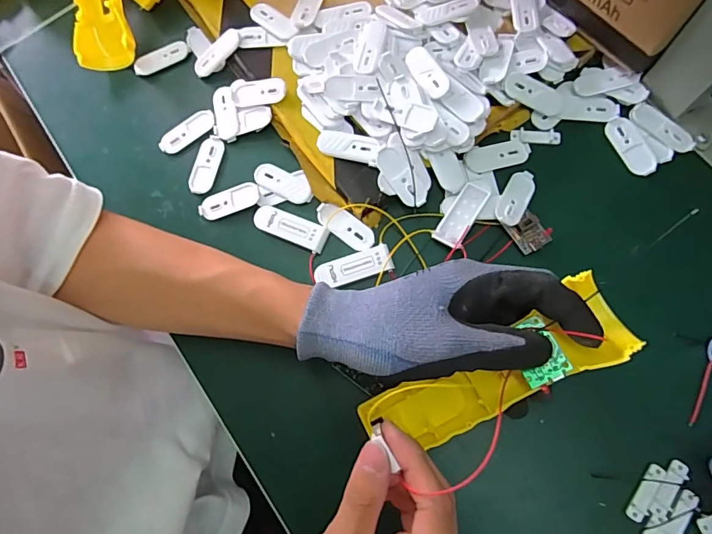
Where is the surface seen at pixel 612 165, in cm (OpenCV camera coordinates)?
(18.9, -7.5, 34.6)

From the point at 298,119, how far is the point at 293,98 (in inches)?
0.72

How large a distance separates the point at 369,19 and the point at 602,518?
394 mm

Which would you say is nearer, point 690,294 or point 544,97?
point 690,294

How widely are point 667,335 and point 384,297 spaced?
202mm

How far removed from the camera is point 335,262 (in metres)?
0.347

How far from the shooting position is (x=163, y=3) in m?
0.431

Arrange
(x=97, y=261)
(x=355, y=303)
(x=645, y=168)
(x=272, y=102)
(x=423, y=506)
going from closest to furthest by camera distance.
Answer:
(x=423, y=506) → (x=355, y=303) → (x=97, y=261) → (x=645, y=168) → (x=272, y=102)

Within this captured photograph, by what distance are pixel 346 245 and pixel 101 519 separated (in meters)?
0.259

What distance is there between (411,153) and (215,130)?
0.536 feet

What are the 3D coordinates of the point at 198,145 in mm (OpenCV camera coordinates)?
(-130, -101, 387)

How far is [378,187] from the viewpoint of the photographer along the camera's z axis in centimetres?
34.4

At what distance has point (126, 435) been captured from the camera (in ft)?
1.123

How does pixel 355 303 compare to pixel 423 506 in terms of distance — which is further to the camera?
pixel 355 303

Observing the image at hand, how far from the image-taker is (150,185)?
1.257 ft

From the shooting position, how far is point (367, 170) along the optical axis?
1.147 feet

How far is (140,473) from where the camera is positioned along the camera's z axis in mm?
354

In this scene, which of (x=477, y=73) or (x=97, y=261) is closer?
(x=97, y=261)

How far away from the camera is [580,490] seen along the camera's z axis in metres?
0.301

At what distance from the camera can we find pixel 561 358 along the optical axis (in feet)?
0.845

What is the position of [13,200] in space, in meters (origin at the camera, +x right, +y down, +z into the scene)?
(-0.193, -0.037, 0.265)

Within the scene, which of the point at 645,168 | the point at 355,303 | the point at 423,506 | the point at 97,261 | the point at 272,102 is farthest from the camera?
the point at 272,102

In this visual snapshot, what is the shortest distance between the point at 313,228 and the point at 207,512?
0.256m
